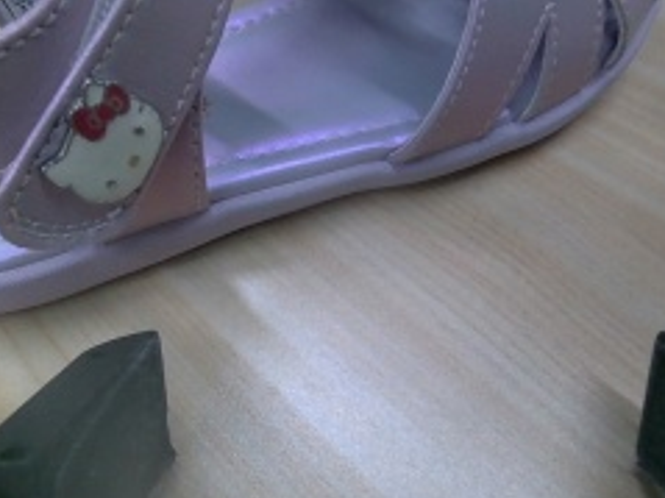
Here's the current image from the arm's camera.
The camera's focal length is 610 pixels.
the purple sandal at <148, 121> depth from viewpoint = 3.2 in
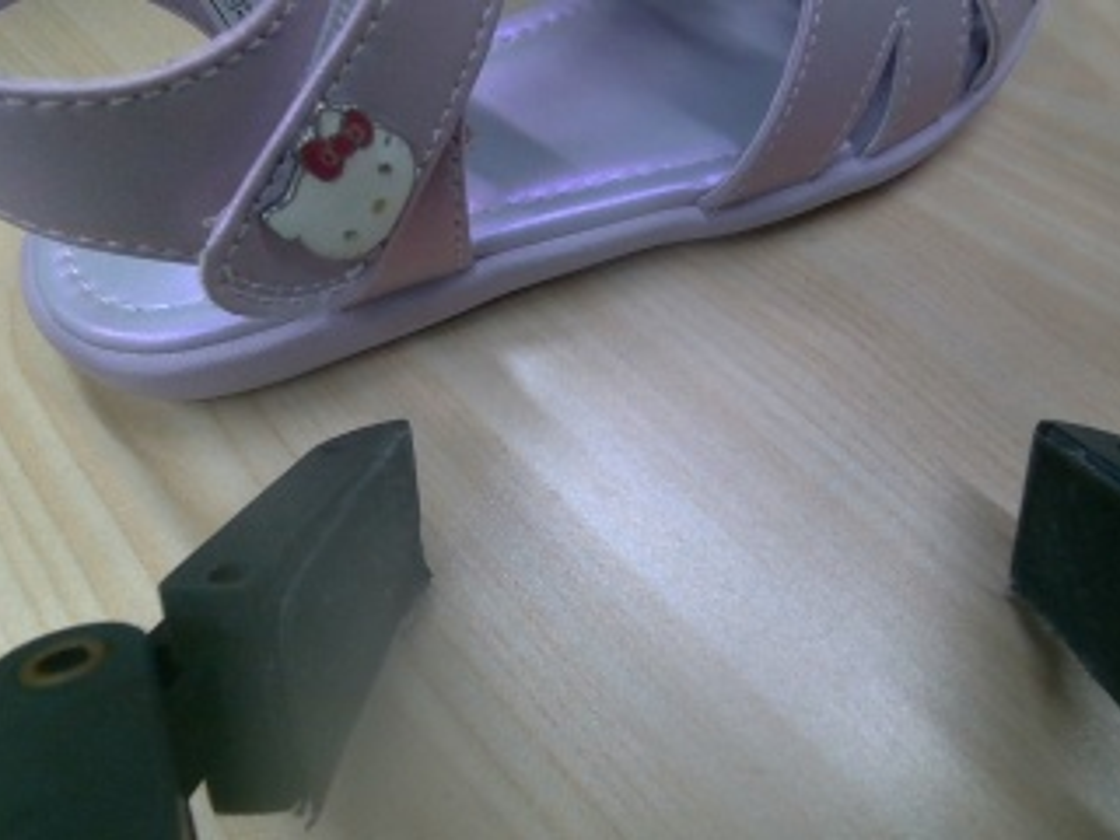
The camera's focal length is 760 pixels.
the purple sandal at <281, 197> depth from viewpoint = 3.0 in
